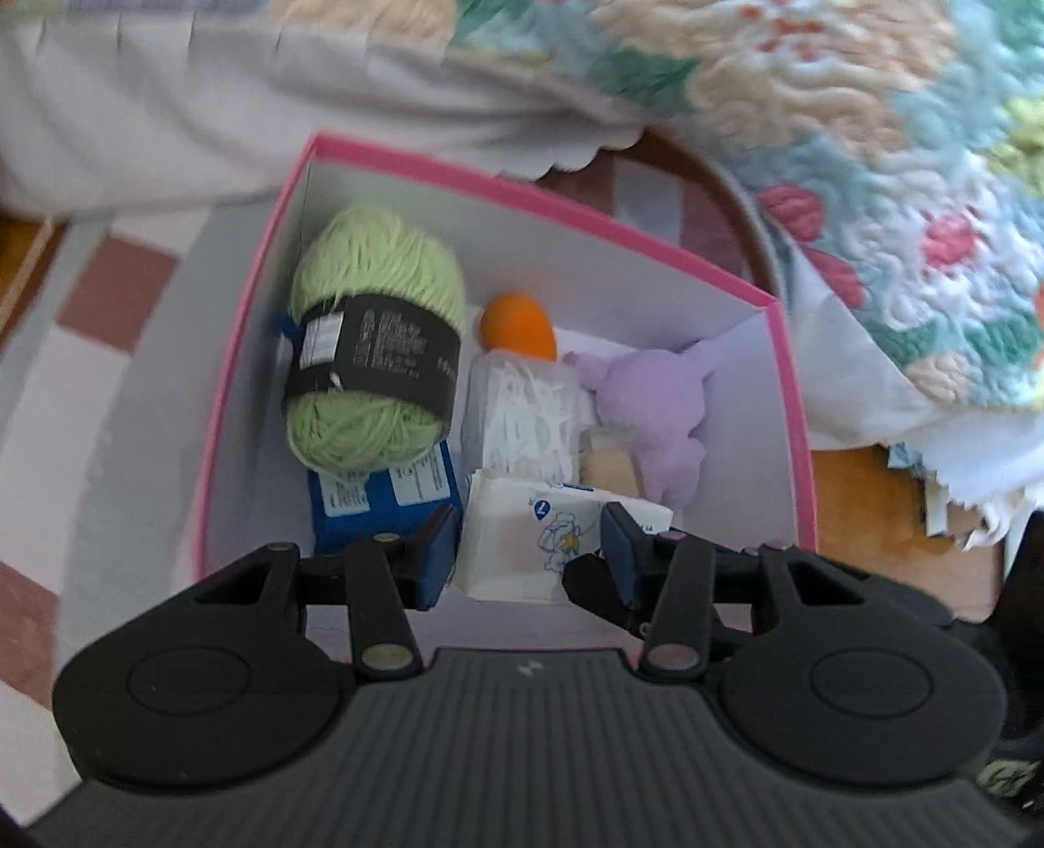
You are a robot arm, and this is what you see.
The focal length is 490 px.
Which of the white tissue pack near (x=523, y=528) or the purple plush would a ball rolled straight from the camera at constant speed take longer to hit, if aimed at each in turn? The purple plush.
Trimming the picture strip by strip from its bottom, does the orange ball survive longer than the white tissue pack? Yes.
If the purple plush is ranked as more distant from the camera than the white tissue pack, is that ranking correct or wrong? Correct.
